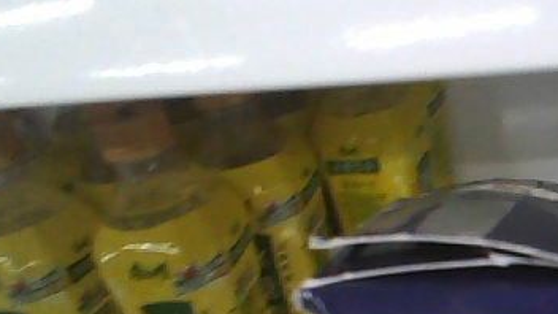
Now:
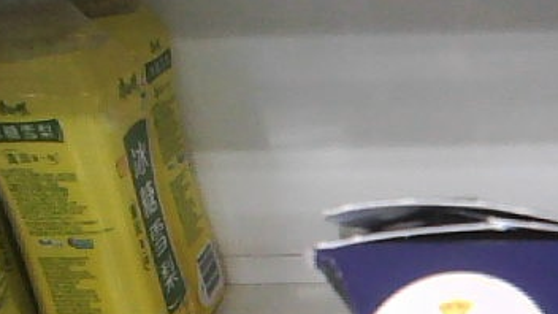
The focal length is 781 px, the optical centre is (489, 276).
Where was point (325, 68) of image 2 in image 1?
[556, 90]
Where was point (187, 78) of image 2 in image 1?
[450, 101]
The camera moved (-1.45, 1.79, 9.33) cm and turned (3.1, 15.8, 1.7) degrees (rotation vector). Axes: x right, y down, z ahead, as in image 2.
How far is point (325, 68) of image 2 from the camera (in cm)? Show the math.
Match in image 1: (556, 90)
Lens distortion: small
Without the rotation = (556, 90) rotated by (-3.1, -15.8, -1.7) degrees = (334, 133)
Shift in y = 133 - 68 = 65 px
Pixels from centre = 133 - 276 = -143 px
Depth = (focal length * move down - pixels from centre * move ahead) / shift = (781 * 1.79 - (-143) * 9.33) / 65 = (1397.99 - (-1334.19)) / 65 = 2732.18 / 65 = 42.0 cm
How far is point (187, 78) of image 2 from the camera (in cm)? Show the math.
Match in image 1: (450, 101)
Lens distortion: small
Without the rotation = (450, 101) rotated by (-3.1, -15.8, -1.7) degrees = (222, 141)
Shift in y = 141 - 78 = 63 px
Pixels from centre = 141 - 276 = -135 px
Depth = (focal length * move down - pixels from centre * move ahead) / shift = (781 * 1.79 - (-135) * 9.33) / 63 = (1397.99 - (-1259.55)) / 63 = 2657.54 / 63 = 42.2 cm
